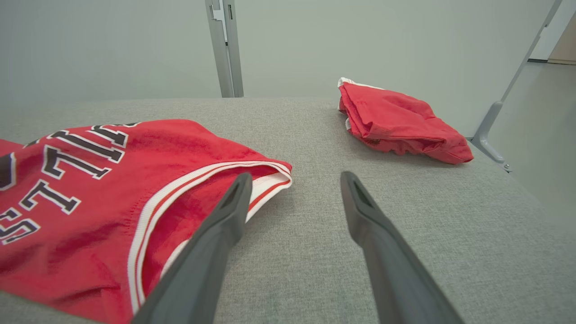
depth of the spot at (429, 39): 26 in
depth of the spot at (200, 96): 29 in
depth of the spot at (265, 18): 24 in
